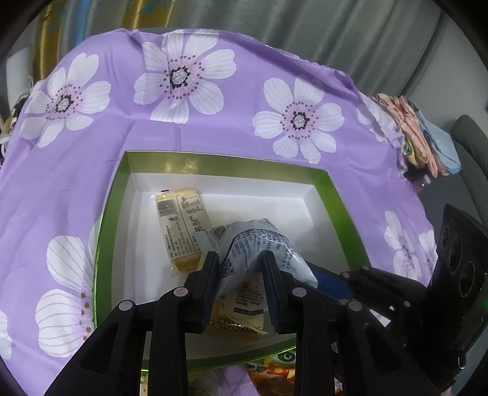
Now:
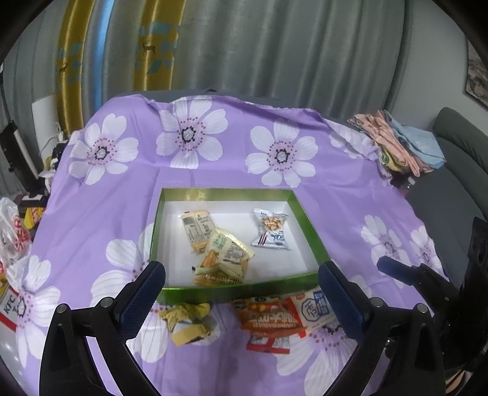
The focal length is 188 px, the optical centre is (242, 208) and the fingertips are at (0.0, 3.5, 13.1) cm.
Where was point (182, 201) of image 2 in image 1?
[158, 173]
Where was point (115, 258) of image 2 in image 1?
[57, 269]
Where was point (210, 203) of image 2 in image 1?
[203, 178]
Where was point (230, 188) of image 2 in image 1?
[232, 156]
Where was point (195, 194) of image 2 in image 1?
[179, 162]
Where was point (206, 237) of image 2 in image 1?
[197, 246]
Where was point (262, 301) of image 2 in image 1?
[290, 360]
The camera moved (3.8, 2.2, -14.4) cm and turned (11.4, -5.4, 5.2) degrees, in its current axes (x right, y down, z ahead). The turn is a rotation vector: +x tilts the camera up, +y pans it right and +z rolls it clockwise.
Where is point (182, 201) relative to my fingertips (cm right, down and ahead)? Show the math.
Match in image 1: (158, 173)
Lens distortion: too large to triangulate
Depth ≈ 36.0 cm
Right of the camera ≈ -11.9 cm
Down from the camera ≈ -1.3 cm
From the fingertips = (right, down, depth) − fingertips = (-11.9, -1.3, 36.0) − (0.0, 3.5, 13.1) = (-11.9, -4.8, 22.9) cm
Between the fingers? no
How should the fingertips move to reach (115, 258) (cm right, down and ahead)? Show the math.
Match in image 1: (57, 269)
Lens distortion: too large to triangulate
Depth ≈ 26.9 cm
Right of the camera ≈ -22.4 cm
Down from the camera ≈ 8.9 cm
From the fingertips = (right, down, depth) − fingertips = (-22.4, 8.9, 26.9) − (0.0, 3.5, 13.1) = (-22.4, 5.4, 13.8) cm
Between the fingers? no
